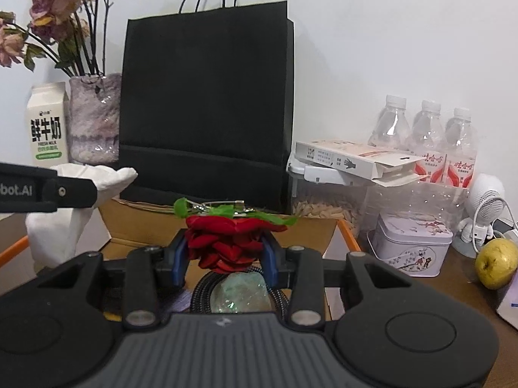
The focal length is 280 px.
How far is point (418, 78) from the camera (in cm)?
34.9
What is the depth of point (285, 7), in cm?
28.3
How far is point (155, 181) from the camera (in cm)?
41.1
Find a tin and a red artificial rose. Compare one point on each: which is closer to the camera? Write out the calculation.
Tin: at (409, 244), depth ≈ 28.5 cm
Red artificial rose: at (224, 242), depth ≈ 12.1 cm
Comparison: 12.1 < 28.5
Closer: red artificial rose
